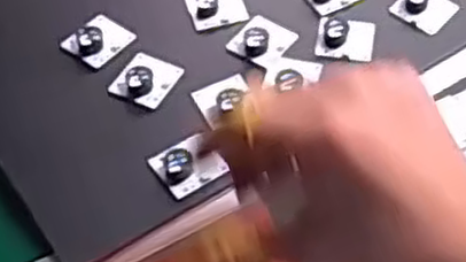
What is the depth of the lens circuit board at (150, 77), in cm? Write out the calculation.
Edges: (108, 91), (183, 69)
Real span ≈ 6.7 cm
Span in pixels = √((183 - 108)² + (91 - 69)²) = 78 px
Focal length ≈ 870 px
Distance = focal length · real span / span in pixels = 870 · 6.7 / 78 = 74.7 cm
